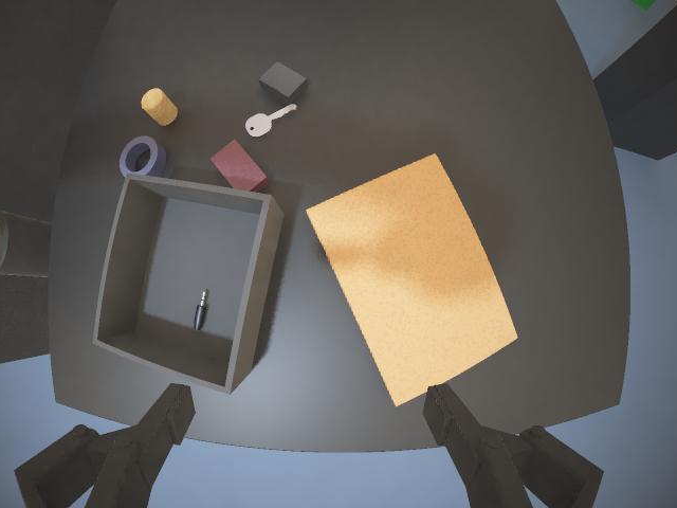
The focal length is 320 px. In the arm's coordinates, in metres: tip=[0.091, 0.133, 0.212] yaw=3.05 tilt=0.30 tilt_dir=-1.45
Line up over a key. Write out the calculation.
Key: at (266, 122)
Spot straight below the gripper: (322, 330)
Offset right in the image: about -0.054 m
Offset up in the image: about 0.197 m
Image right, in the arm's axes = (cos(yaw), sin(yaw)) = (cos(3.05), sin(3.05)) = (-0.996, 0.091)
Image up, in the arm's axes = (-sin(yaw), cos(yaw)) = (-0.091, -0.996)
Move = offset right * image right + offset up * image up = -0.054 * (-0.996, 0.091) + 0.197 * (-0.091, -0.996) = (0.036, -0.201) m
Target = tip + move = (0.091, 0.133) + (0.036, -0.201) = (0.127, -0.068) m
Length of the move = sqrt(0.036^2 + (-0.201)^2) = 0.204 m
Already lined up (within 0.02 m)? 0.204 >= 0.02, so no
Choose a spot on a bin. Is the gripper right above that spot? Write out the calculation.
Bin: at (177, 273)
Spot straight below the gripper: (322, 330)
Offset right in the image: about -0.137 m
Offset up in the image: about 0.049 m
Image right, in the arm's axes = (cos(yaw), sin(yaw)) = (cos(3.05), sin(3.05)) = (-0.996, 0.091)
Image up, in the arm's axes = (-sin(yaw), cos(yaw)) = (-0.091, -0.996)
Move = offset right * image right + offset up * image up = -0.137 * (-0.996, 0.091) + 0.049 * (-0.091, -0.996) = (0.132, -0.061) m
Target = tip + move = (0.091, 0.133) + (0.132, -0.061) = (0.223, 0.072) m
Length of the move = sqrt(0.132^2 + (-0.061)^2) = 0.145 m
Lined up (within 0.02 m)? 0.145 >= 0.02, so no
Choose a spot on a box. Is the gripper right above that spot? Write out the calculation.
Box: at (414, 276)
Spot straight below the gripper: (322, 330)
Offset right in the image: about 0.077 m
Offset up in the image: about 0.047 m
Image right, in the arm's axes = (cos(yaw), sin(yaw)) = (cos(3.05), sin(3.05)) = (-0.996, 0.091)
Image up, in the arm's axes = (-sin(yaw), cos(yaw)) = (-0.091, -0.996)
Move = offset right * image right + offset up * image up = 0.077 * (-0.996, 0.091) + 0.047 * (-0.091, -0.996) = (-0.081, -0.040) m
Target = tip + move = (0.091, 0.133) + (-0.081, -0.040) = (0.010, 0.093) m
Length of the move = sqrt((-0.081)^2 + (-0.040)^2) = 0.090 m
Lined up (within 0.02 m)? 0.090 >= 0.02, so no
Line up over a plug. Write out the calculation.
Plug: at (200, 313)
Spot straight below the gripper: (322, 330)
Offset right in the image: about -0.108 m
Offset up in the image: about 0.013 m
Image right, in the arm's axes = (cos(yaw), sin(yaw)) = (cos(3.05), sin(3.05)) = (-0.996, 0.091)
Image up, in the arm's axes = (-sin(yaw), cos(yaw)) = (-0.091, -0.996)
Move = offset right * image right + offset up * image up = -0.108 * (-0.996, 0.091) + 0.013 * (-0.091, -0.996) = (0.106, -0.023) m
Target = tip + move = (0.091, 0.133) + (0.106, -0.023) = (0.197, 0.110) m
Length of the move = sqrt(0.106^2 + (-0.023)^2) = 0.108 m
Already lined up (within 0.02 m)? 0.108 >= 0.02, so no
